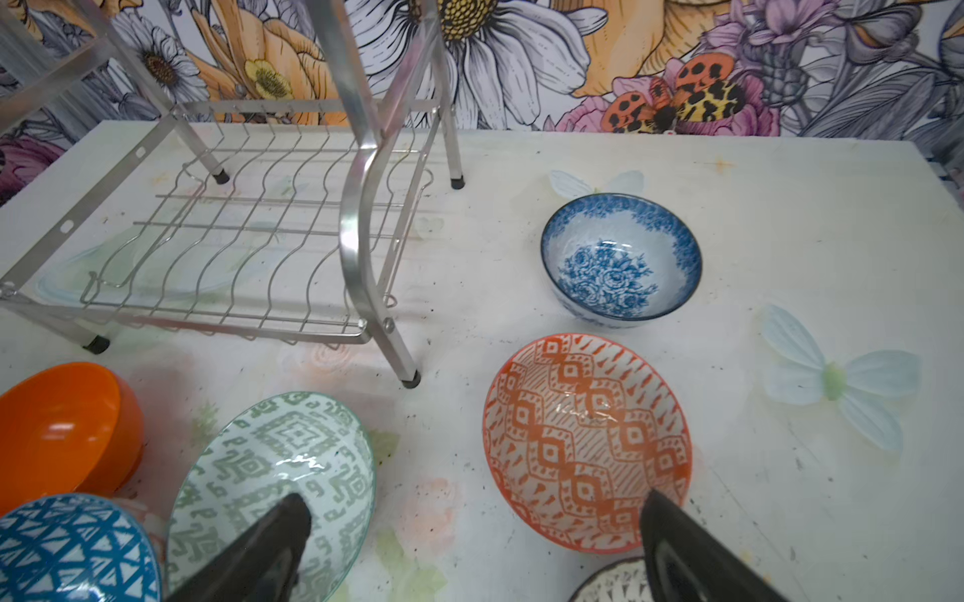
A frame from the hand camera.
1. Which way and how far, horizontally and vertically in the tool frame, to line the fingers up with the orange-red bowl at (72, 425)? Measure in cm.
Shift 31.5 cm left and 10.2 cm down.
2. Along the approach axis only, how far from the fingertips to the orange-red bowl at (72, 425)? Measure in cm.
Roughly 14.5 cm.
